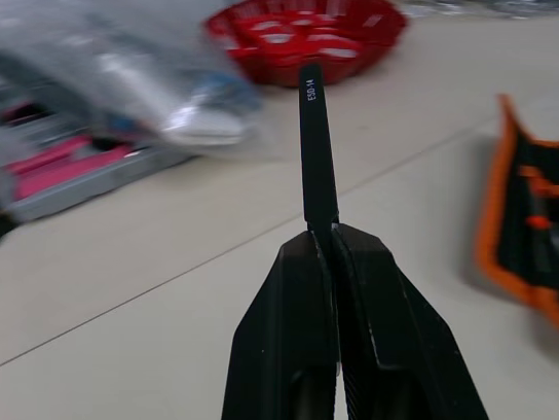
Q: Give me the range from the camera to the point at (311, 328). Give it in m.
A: 0.062 metres
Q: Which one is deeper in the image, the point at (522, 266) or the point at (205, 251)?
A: The point at (205, 251)
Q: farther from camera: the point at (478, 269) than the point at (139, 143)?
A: No
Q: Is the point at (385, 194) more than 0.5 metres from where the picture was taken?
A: No
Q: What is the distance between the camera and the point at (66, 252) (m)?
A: 0.288 metres
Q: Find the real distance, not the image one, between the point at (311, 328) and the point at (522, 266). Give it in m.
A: 0.209 metres
